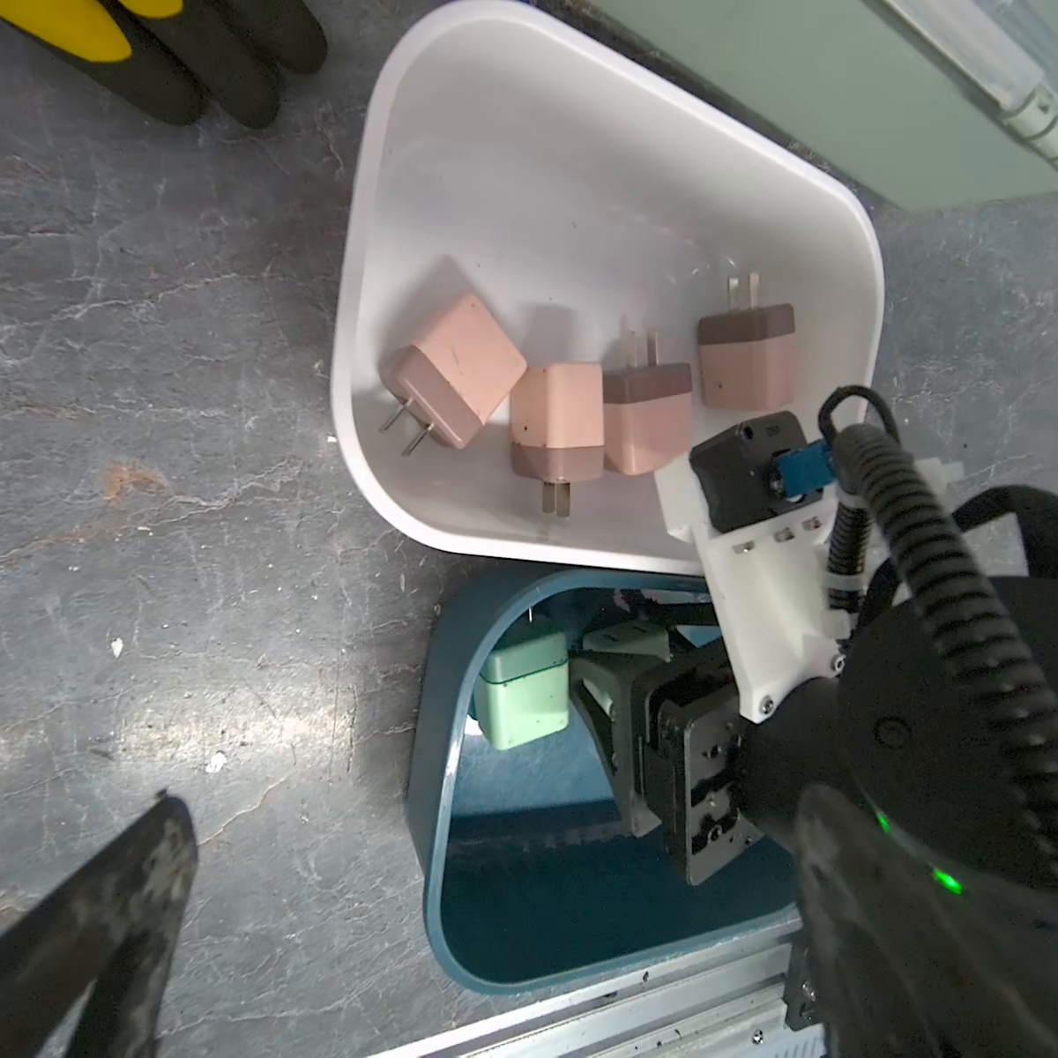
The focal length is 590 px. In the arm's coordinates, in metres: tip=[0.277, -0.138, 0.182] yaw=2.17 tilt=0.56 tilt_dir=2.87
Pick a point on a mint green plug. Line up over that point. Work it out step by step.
Mint green plug: at (523, 674)
Where the gripper would land: (307, 600)
Error right in the image: about 0.089 m
Error up in the image: about -0.036 m
Image right, in the arm's axes = (cos(yaw), sin(yaw)) = (cos(2.17), sin(2.17)) = (-0.564, 0.826)
Image up, in the arm's axes = (-sin(yaw), cos(yaw)) = (-0.826, -0.564)
Move = error right * image right + error up * image up = 0.089 * (-0.564, 0.826) + (-0.036) * (-0.826, -0.564) = (-0.020, 0.094) m
Target = tip + move = (0.277, -0.138) + (-0.020, 0.094) = (0.257, -0.044) m
Length of the move = sqrt((-0.020)^2 + 0.094^2) = 0.096 m
Already lined up (within 0.02 m)? 0.096 >= 0.02, so no
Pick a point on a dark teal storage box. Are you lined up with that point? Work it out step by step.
Dark teal storage box: at (553, 901)
Where the gripper would land: (307, 600)
Error right in the image: about 0.101 m
Error up in the image: about -0.138 m
Image right, in the arm's axes = (cos(yaw), sin(yaw)) = (cos(2.17), sin(2.17)) = (-0.564, 0.826)
Image up, in the arm's axes = (-sin(yaw), cos(yaw)) = (-0.826, -0.564)
Move = error right * image right + error up * image up = 0.101 * (-0.564, 0.826) + (-0.138) * (-0.826, -0.564) = (0.057, 0.161) m
Target = tip + move = (0.277, -0.138) + (0.057, 0.161) = (0.334, 0.023) m
Length of the move = sqrt(0.057^2 + 0.161^2) = 0.171 m
Lined up (within 0.02 m)? 0.171 >= 0.02, so no
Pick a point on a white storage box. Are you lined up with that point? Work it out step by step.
White storage box: at (559, 189)
Where the gripper would land: (307, 600)
Error right in the image: about 0.114 m
Error up in the image: about 0.167 m
Image right, in the arm's axes = (cos(yaw), sin(yaw)) = (cos(2.17), sin(2.17)) = (-0.564, 0.826)
Image up, in the arm's axes = (-sin(yaw), cos(yaw)) = (-0.826, -0.564)
Move = error right * image right + error up * image up = 0.114 * (-0.564, 0.826) + 0.167 * (-0.826, -0.564) = (-0.202, 0.000) m
Target = tip + move = (0.277, -0.138) + (-0.202, 0.000) = (0.075, -0.138) m
Length of the move = sqrt((-0.202)^2 + 0.000^2) = 0.202 m
Lined up (within 0.02 m)? 0.202 >= 0.02, so no
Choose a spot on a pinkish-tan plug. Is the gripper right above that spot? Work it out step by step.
Pinkish-tan plug: at (559, 394)
Where the gripper would land: (307, 600)
Error right in the image: about 0.096 m
Error up in the image: about 0.080 m
Image right, in the arm's axes = (cos(yaw), sin(yaw)) = (cos(2.17), sin(2.17)) = (-0.564, 0.826)
Image up, in the arm's axes = (-sin(yaw), cos(yaw)) = (-0.826, -0.564)
Move = error right * image right + error up * image up = 0.096 * (-0.564, 0.826) + 0.080 * (-0.826, -0.564) = (-0.120, 0.034) m
Target = tip + move = (0.277, -0.138) + (-0.120, 0.034) = (0.157, -0.104) m
Length of the move = sqrt((-0.120)^2 + 0.034^2) = 0.125 m
Lined up (within 0.02 m)? 0.125 >= 0.02, so no
